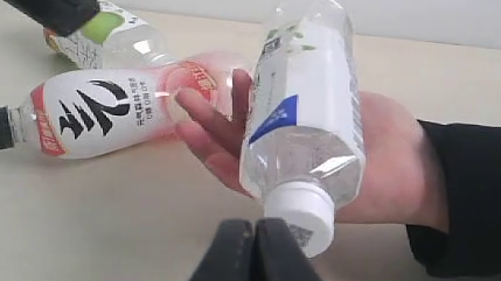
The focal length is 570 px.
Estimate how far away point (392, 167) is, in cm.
28.9
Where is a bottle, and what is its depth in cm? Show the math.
Pixel: (90, 112)
Opposite edges: (110, 69), (120, 148)
Apparent size = √((120 - 110)² + (148 - 69)²) = 80 px
Physical size ≈ 6.0 cm
Distance = focal length · physical size / apparent size = 570 · 6.0 / 80 = 42.8 cm
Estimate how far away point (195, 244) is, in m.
0.384
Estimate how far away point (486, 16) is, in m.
0.657
